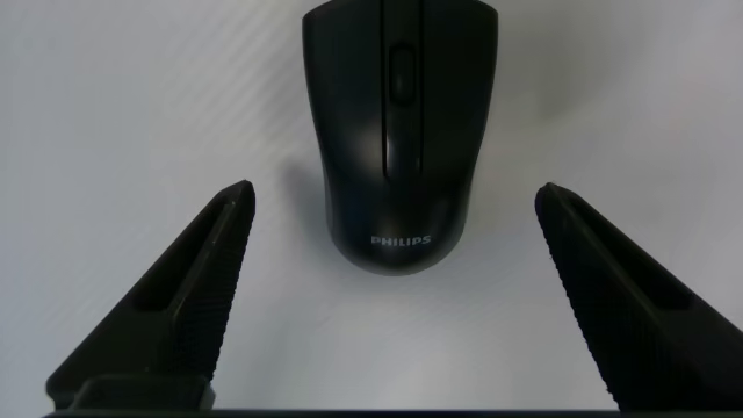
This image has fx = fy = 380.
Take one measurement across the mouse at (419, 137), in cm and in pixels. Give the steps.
Physical span ≈ 5.4 cm
Edge pixels: (317, 137), (482, 137)
Span in the image = 482 − 317 = 165 px
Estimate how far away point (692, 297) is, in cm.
7.6
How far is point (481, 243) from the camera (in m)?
0.172
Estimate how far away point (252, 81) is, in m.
0.139
